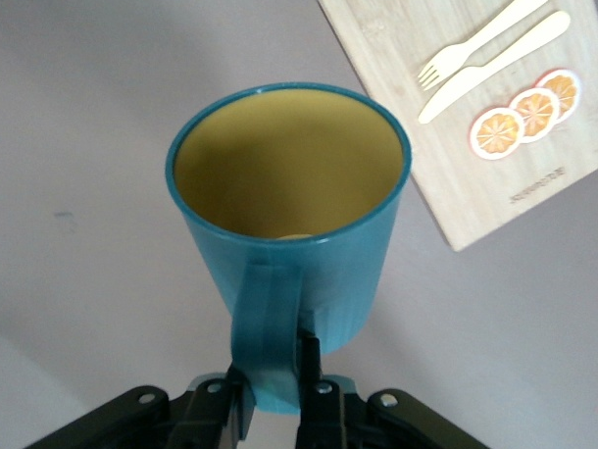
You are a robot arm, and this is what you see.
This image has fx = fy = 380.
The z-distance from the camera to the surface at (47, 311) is 46.8 centimeters.
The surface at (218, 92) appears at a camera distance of 40.2 centimeters.
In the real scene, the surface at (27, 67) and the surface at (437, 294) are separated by 53.4 centimeters, point to point.
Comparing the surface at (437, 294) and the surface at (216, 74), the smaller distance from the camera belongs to the surface at (216, 74).
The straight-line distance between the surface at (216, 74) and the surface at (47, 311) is 35.4 centimeters.
